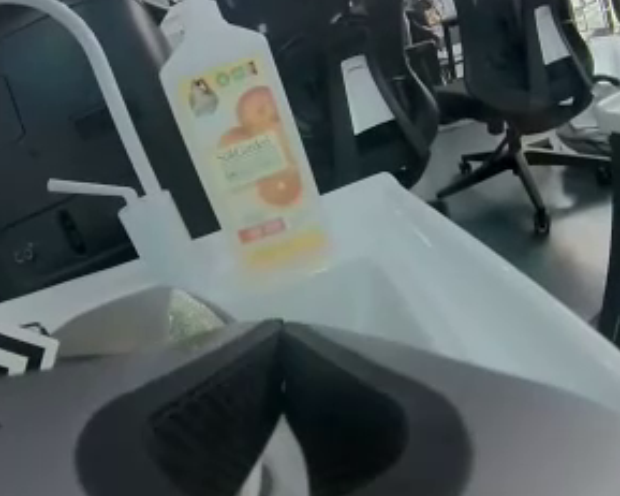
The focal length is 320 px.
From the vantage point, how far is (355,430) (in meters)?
0.085

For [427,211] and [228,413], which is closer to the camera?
[228,413]

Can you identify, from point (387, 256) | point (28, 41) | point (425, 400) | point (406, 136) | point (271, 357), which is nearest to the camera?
point (425, 400)

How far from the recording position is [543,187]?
1.069 m

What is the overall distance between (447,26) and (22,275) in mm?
2729

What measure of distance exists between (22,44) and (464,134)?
1.972 m

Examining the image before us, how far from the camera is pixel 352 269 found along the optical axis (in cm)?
30.2

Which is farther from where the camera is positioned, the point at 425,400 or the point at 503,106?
the point at 503,106

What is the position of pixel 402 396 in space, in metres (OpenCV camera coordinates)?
(0.020, 0.034, 0.072)

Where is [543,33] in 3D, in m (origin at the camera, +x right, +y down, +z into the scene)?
(0.656, -0.542, 0.650)

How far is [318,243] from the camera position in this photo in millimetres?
304

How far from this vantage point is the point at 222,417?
87 millimetres

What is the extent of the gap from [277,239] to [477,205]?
109.7cm

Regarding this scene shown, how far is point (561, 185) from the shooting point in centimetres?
104.3

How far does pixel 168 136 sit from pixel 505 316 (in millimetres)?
544

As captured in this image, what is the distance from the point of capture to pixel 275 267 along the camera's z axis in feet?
1.005

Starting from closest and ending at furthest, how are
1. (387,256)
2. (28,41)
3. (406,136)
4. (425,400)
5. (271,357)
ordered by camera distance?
1. (425,400)
2. (271,357)
3. (387,256)
4. (28,41)
5. (406,136)

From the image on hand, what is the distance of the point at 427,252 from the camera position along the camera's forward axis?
0.252 metres

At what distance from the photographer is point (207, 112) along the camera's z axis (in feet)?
0.776

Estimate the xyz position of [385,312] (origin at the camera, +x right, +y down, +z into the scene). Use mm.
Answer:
(59, 52, 262)

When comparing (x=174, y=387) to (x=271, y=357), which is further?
(x=271, y=357)

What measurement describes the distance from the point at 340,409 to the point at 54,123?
594 mm
